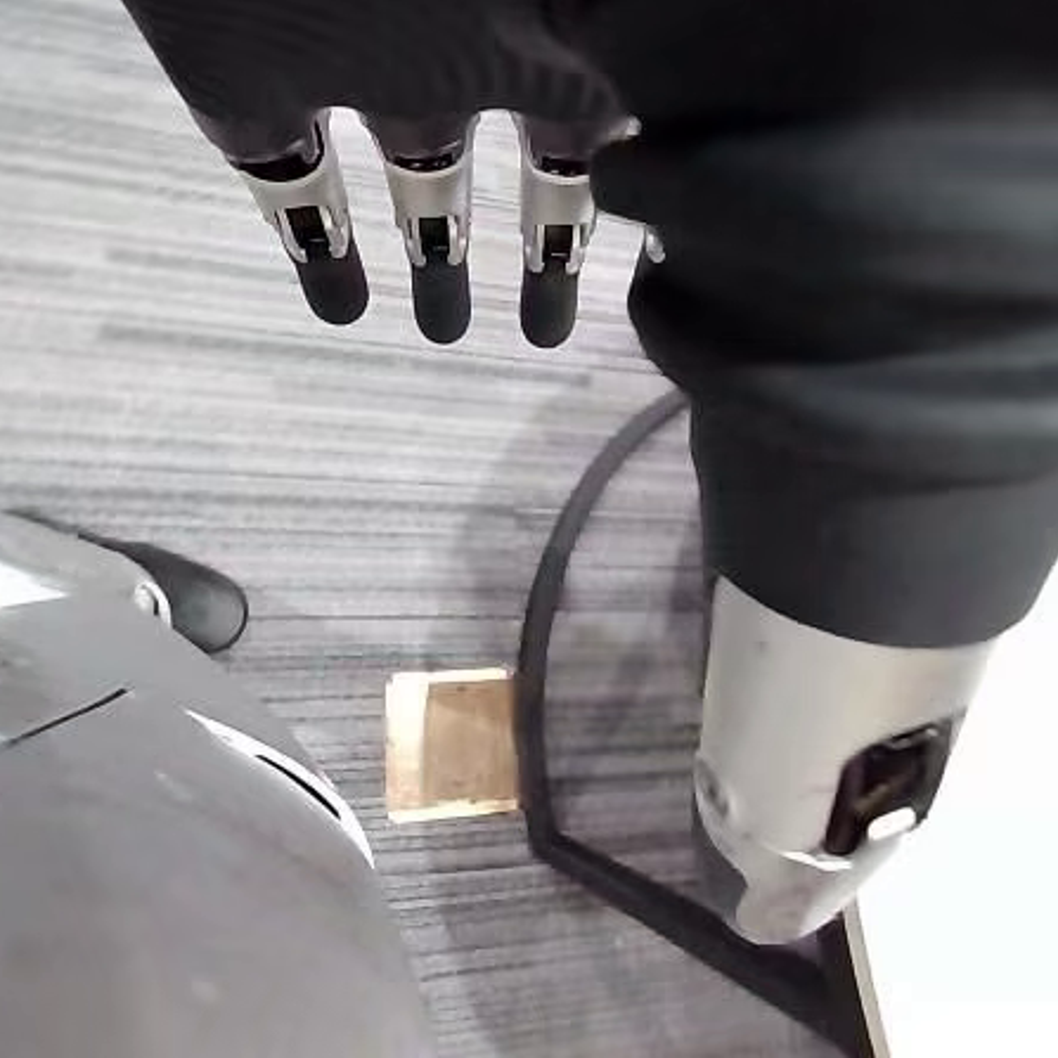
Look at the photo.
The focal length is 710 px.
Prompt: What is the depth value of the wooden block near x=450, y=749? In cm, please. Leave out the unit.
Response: 56.8

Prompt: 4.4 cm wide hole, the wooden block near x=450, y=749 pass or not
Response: No

